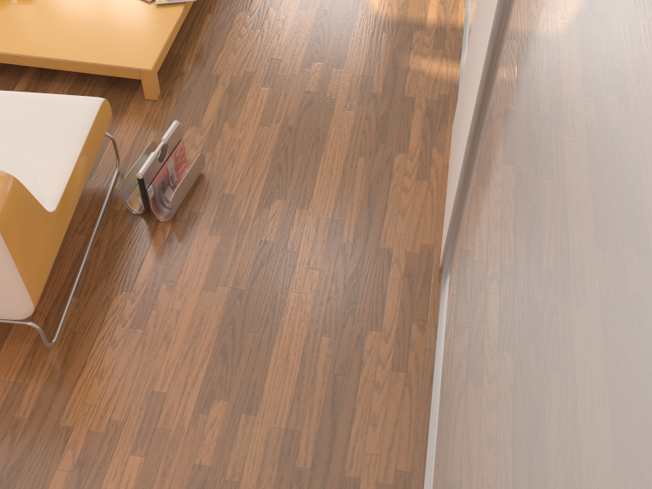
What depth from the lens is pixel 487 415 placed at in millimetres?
1134

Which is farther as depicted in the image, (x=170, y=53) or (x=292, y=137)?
(x=170, y=53)

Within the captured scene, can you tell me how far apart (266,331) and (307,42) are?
149cm

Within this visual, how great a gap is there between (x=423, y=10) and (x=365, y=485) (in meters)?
2.24

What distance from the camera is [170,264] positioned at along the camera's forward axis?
8.08 feet

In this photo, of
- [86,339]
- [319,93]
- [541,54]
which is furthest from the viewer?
[319,93]

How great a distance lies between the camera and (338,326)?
232 cm

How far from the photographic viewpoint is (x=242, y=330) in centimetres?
230

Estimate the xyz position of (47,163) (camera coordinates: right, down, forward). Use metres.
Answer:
(-0.83, -0.24, 2.25)

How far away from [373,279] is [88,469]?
3.34ft

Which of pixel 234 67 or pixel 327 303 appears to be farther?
pixel 234 67

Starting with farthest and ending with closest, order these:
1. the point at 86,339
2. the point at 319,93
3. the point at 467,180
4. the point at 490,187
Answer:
the point at 319,93, the point at 86,339, the point at 467,180, the point at 490,187

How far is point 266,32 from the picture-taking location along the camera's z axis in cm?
330

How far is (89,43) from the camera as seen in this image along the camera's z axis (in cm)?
298

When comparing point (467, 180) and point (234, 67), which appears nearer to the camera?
point (467, 180)

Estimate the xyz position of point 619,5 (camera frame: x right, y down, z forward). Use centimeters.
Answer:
(26, -22, 69)

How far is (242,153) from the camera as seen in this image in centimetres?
281

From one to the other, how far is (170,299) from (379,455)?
811 millimetres

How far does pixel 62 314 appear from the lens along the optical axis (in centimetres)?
231

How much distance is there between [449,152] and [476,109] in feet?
2.84

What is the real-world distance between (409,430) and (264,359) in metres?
0.47

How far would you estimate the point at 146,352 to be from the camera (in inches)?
88.5

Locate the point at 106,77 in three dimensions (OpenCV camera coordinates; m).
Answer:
(-0.90, -0.69, 3.08)
